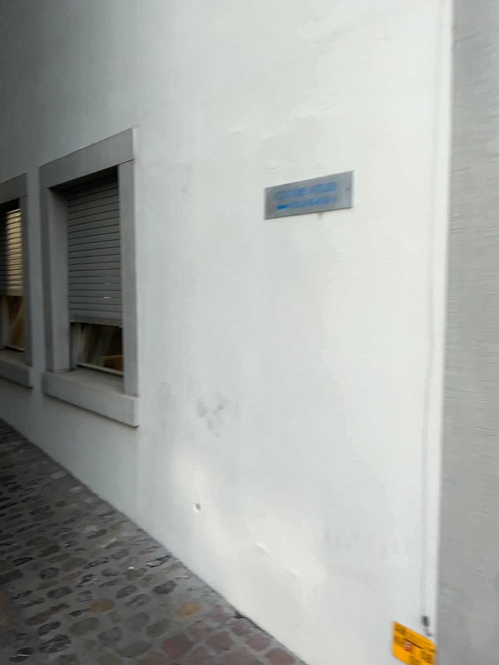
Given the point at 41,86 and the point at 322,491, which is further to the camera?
the point at 41,86

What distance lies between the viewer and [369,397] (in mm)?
1663

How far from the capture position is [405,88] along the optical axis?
4.94 ft

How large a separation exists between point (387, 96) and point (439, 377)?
794 millimetres

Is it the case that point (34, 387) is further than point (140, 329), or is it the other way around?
point (34, 387)

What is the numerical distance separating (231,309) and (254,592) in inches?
43.2

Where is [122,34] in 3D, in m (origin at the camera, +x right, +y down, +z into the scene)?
(-0.62, -1.44, 2.68)

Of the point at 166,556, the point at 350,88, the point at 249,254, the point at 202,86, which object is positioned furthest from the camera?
the point at 166,556

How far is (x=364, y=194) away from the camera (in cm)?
163

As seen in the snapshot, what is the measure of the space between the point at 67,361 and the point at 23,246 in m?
0.87

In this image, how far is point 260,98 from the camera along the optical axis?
1.96m

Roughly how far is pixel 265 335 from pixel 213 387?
1.30ft

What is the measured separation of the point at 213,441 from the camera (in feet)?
7.51

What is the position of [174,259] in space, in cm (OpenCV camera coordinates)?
(-34, -31, 243)

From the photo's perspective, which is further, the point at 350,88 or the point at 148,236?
the point at 148,236

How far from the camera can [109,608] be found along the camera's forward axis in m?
2.19

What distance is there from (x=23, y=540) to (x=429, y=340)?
2191 mm

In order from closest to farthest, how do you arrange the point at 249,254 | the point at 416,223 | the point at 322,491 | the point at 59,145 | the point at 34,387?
the point at 416,223 < the point at 322,491 < the point at 249,254 < the point at 59,145 < the point at 34,387

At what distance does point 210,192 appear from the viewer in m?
2.21

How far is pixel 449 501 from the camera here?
1465 mm

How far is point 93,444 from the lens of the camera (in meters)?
3.15

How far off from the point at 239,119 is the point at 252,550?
163 cm

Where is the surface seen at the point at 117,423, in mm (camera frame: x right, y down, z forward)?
(-701, 488, 2902)
